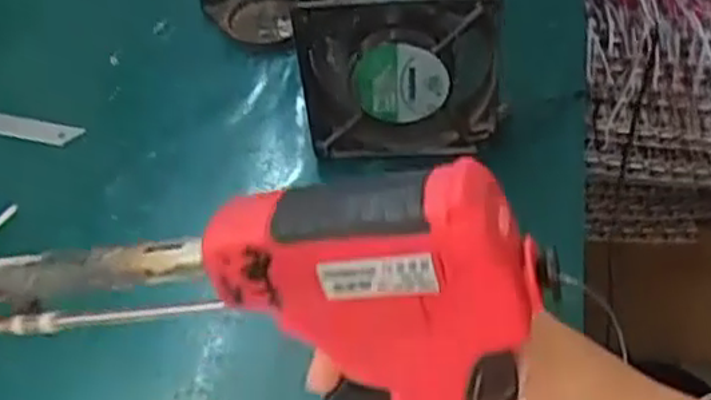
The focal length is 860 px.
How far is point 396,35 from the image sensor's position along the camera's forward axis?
0.496 metres

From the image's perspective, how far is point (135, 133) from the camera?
0.595m

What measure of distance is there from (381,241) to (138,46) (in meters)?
0.476

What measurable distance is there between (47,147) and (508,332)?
1.433ft

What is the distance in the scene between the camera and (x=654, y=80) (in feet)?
3.317

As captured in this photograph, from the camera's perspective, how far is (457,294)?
0.229m

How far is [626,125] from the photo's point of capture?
0.966 metres

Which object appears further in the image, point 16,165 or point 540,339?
point 16,165

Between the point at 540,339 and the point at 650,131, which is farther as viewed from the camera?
the point at 650,131

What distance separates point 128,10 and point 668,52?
2.157ft

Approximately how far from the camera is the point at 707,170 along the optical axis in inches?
37.78

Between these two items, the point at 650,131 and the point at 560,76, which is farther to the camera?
the point at 650,131

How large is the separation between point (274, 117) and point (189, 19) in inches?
5.26

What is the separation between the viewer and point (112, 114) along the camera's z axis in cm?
60.6

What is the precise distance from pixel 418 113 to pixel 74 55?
0.295 metres

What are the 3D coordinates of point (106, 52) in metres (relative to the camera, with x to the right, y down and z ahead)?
(-0.186, -0.110, 0.657)

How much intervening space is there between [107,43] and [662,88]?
25.78 inches

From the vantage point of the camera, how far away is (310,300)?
0.242 metres

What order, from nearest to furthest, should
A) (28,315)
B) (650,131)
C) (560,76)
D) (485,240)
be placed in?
1. (485,240)
2. (28,315)
3. (560,76)
4. (650,131)

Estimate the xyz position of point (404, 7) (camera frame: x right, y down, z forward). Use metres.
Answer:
(0.027, -0.108, 0.480)

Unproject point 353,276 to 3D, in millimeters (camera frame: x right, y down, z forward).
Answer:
(0, 21, 234)

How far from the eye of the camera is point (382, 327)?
0.241 meters

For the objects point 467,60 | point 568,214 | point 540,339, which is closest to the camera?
point 540,339
